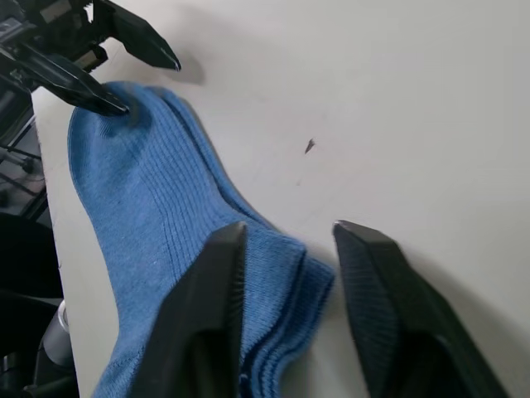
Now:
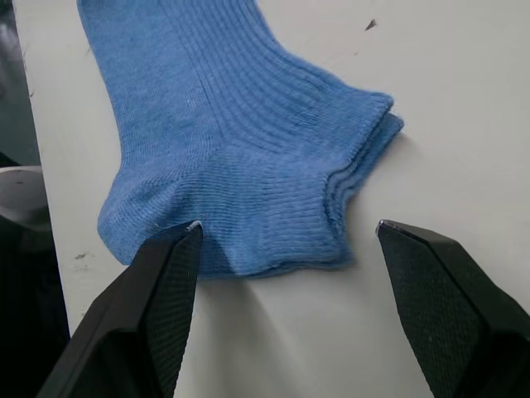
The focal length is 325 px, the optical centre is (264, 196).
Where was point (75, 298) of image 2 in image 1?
out of view
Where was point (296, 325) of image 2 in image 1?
out of view
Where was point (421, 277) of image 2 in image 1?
on the gripper
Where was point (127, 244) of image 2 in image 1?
out of view
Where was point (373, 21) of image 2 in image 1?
[311, 140]
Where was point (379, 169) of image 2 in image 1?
[329, 321]
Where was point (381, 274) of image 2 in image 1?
out of view
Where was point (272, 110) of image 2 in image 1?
hidden
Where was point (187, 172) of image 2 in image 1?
hidden
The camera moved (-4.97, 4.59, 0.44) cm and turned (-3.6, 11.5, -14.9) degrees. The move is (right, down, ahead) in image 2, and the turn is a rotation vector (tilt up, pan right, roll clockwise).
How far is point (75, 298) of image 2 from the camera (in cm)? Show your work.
Match in image 1: out of view, so can't triangulate
Depth ≈ 11.8 cm
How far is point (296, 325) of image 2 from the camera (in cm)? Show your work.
Match in image 1: out of view, so can't triangulate
Depth ≈ 9.7 cm
